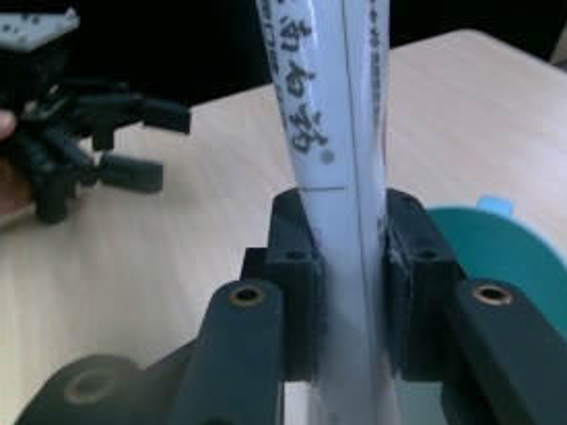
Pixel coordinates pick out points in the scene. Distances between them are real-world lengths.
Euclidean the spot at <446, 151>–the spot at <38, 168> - 323 mm
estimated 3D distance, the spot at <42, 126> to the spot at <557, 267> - 317 mm
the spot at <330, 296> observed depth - 82 mm
